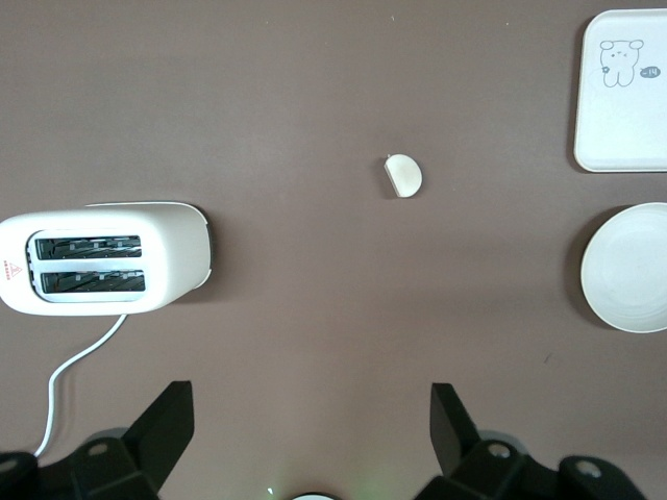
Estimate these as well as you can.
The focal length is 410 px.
### If I'm looking through this camera, how far away is the point at (x=282, y=419)? Roughly is fine.
Approximately 681 mm.

### If I'm looking through this camera, how far away is the point at (x=405, y=267)? Roughly is fine.
Approximately 636 mm.

### If I'm looking through this camera, how far away is the point at (x=184, y=398)? Roughly is fine.
Approximately 146 mm.

### If I'm looking through this camera, how far away is the point at (x=425, y=110)? Roughly is fine.
Approximately 599 mm.

### If I'm looking through this camera, how far away is the point at (x=125, y=227)? Roughly is fine.
Approximately 474 mm.

### If I'm looking through this camera, how far away is the point at (x=212, y=230)? Roughly is fine.
Approximately 634 mm.

### Measure how far the point at (x=125, y=227) and the point at (x=212, y=230) are from each other. Roughly is fine.
Approximately 168 mm.

### Calculate the distance from the point at (x=405, y=267) to the point at (x=425, y=110). Roughly is fine.
Approximately 238 mm.

